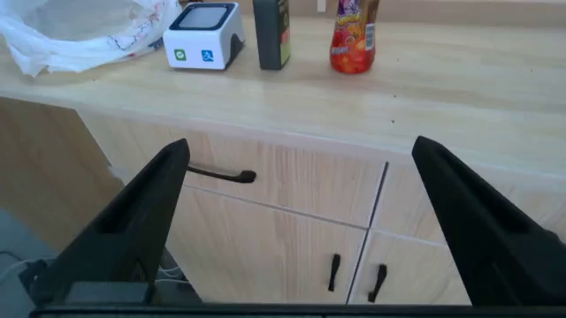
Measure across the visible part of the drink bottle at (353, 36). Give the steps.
Real size ≈ 5.6 cm
Opposite edges: (334, 35), (375, 38)
Size in pixels = √((375 - 334)² + (38 - 35)²) = 41 px
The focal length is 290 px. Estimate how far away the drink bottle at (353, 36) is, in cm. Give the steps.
Distance from the camera = focal length × real size / size in pixels = 290 × 5.6 / 41 = 39.6 cm
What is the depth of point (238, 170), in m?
0.402
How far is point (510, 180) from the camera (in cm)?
27.6
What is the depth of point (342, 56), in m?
0.398
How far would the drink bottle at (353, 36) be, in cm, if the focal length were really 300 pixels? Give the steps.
Distance from the camera = focal length × real size / size in pixels = 300 × 5.6 / 41 = 41.0 cm
